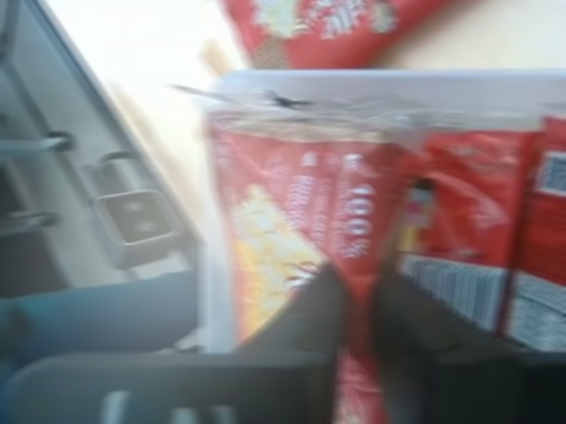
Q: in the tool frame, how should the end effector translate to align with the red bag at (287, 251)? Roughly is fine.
2cm to the left, 1cm up
